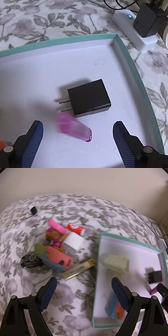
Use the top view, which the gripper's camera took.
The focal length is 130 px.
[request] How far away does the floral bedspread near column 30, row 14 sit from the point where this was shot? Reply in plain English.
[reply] Close to 29.1 cm.
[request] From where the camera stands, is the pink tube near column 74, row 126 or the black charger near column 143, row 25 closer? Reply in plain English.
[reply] The pink tube is the nearer one.
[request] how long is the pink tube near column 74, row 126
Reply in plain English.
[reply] Probably 5.7 cm.
